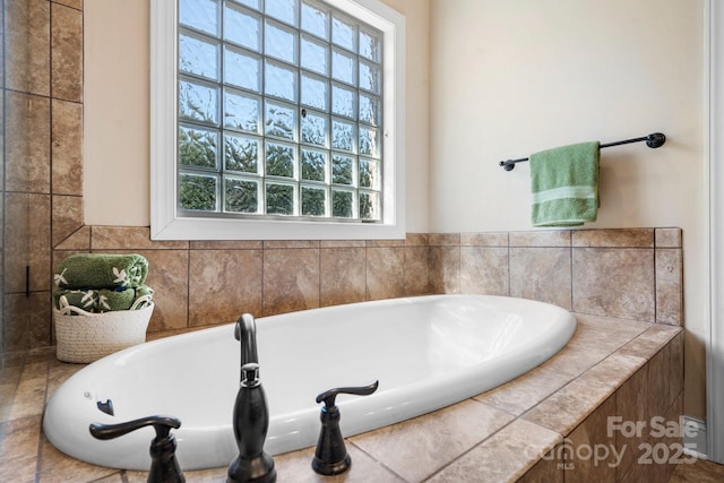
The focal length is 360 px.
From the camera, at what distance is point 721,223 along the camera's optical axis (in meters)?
1.28

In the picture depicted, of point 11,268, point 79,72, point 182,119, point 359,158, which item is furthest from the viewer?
point 359,158

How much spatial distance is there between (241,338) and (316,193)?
142 centimetres

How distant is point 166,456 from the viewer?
1.46ft

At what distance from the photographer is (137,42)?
128 cm

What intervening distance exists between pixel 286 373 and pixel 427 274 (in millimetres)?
1205

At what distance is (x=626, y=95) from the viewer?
151 cm

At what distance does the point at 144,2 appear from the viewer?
1.29m

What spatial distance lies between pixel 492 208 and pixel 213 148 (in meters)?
1.45

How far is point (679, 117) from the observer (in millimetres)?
1379

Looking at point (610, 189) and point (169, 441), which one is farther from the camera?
point (610, 189)

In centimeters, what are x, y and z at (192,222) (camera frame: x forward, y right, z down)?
(139, -66, -7)

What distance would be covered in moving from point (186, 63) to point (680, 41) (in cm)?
196

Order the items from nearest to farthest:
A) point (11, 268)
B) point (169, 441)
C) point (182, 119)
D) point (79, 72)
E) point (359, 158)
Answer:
point (169, 441) < point (11, 268) < point (79, 72) < point (182, 119) < point (359, 158)

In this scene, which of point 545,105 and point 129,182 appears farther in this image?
point 545,105

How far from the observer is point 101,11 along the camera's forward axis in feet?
3.94

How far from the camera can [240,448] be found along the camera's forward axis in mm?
467

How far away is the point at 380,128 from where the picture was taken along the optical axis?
219 centimetres

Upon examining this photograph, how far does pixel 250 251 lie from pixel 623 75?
1755 millimetres

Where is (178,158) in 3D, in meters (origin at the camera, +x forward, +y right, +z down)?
(1.44, -0.74, -0.33)

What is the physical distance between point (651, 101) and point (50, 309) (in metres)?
2.30

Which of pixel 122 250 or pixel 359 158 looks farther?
pixel 359 158

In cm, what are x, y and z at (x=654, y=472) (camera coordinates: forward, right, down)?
(106, 87, 68)
